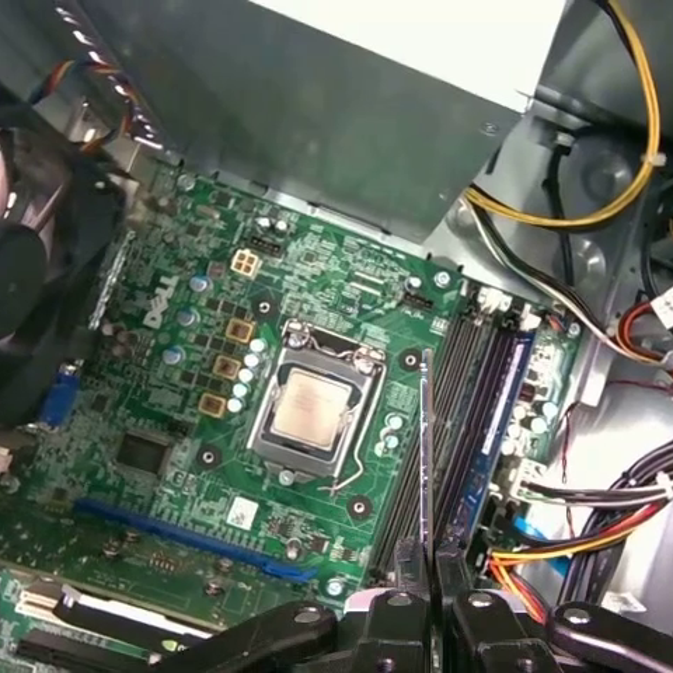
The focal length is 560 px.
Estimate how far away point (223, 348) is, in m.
0.262
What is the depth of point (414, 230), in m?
0.268
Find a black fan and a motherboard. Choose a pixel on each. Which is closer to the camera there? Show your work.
Black fan: at (34, 227), depth ~ 17.2 cm
Motherboard: at (215, 470), depth ~ 26.0 cm
Compare the depths: 17.2 < 26.0
Answer: black fan
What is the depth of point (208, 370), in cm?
26.1
